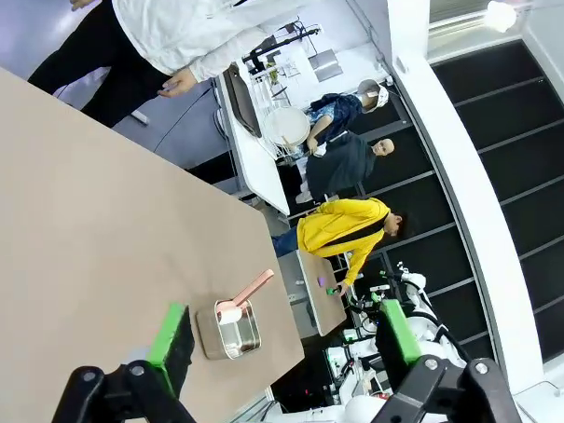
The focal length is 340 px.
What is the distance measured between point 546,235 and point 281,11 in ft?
12.813

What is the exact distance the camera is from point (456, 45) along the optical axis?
11.918ft

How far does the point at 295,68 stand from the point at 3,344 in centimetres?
428.7

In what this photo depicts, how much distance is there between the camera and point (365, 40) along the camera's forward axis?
12.680 ft

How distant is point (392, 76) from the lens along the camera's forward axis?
385.3 centimetres

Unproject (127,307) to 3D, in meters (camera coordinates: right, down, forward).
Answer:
(-0.243, 0.150, 0.480)

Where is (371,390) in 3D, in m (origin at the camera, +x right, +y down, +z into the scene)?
(0.771, 1.538, 2.560)

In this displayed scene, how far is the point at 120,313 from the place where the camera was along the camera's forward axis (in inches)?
18.17

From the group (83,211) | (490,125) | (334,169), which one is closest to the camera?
(83,211)

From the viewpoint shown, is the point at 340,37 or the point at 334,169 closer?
the point at 334,169

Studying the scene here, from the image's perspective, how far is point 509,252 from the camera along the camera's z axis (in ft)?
10.605

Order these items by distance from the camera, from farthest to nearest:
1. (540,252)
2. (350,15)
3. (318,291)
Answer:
1. (350,15)
2. (540,252)
3. (318,291)

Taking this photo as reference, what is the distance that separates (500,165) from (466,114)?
75.1 centimetres

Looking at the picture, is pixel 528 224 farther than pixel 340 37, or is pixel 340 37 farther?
pixel 340 37

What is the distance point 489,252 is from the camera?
3.315 meters

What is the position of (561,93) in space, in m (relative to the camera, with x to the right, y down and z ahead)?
(3.642, -1.549, 3.125)

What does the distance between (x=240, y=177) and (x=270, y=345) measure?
835mm

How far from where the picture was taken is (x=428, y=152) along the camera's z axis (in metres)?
3.782

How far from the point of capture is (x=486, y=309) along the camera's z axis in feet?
10.993

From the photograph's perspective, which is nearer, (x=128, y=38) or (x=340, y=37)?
(x=128, y=38)

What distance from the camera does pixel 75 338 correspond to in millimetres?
360

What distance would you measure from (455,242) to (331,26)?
3.147 metres

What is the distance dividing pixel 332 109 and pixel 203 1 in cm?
188.3
